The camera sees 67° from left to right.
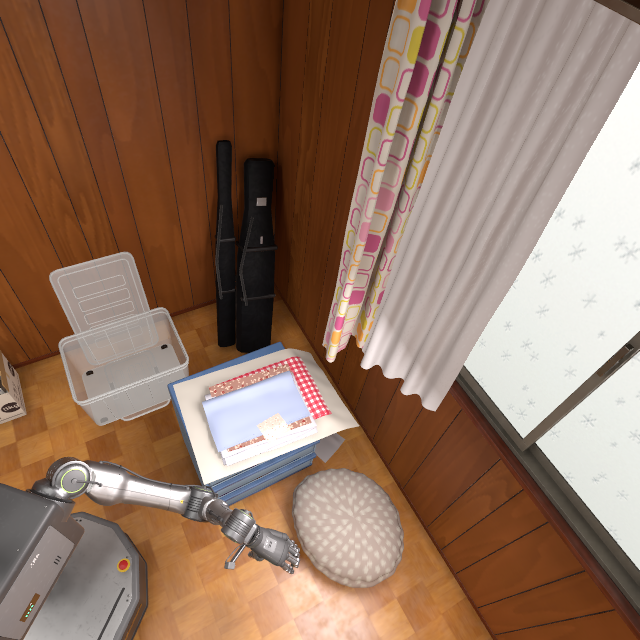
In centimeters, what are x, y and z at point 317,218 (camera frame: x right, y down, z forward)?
(-1.1, -46.2, 218.5)

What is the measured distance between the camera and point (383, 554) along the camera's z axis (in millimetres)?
1971

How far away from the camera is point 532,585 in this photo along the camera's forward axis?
164.3 cm

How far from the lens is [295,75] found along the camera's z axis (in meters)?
1.926

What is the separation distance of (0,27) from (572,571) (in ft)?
7.841

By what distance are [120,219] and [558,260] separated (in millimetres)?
1830

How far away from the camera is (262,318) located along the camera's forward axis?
2619 millimetres

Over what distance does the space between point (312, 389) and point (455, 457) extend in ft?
2.049

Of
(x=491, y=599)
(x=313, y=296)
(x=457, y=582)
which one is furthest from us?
(x=313, y=296)

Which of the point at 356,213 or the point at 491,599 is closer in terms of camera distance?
the point at 356,213

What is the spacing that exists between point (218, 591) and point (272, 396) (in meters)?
0.874

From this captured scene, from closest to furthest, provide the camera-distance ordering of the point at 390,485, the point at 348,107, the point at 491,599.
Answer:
1. the point at 348,107
2. the point at 491,599
3. the point at 390,485

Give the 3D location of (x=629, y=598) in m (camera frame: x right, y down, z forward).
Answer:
(0.829, 0.746, 1.284)

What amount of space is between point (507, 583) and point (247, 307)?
1688 millimetres

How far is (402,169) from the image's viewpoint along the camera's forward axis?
1.283m

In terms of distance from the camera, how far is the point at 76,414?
2433 mm

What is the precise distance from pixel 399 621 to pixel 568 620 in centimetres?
74.8

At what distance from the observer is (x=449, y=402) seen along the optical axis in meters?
1.722

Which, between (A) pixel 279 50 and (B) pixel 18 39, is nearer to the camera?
(B) pixel 18 39

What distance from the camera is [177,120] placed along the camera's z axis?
1963 millimetres

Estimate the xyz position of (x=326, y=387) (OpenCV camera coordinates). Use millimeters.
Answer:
(28, 294, 2091)

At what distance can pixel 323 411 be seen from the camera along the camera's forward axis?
1961mm

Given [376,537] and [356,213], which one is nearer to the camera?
[356,213]
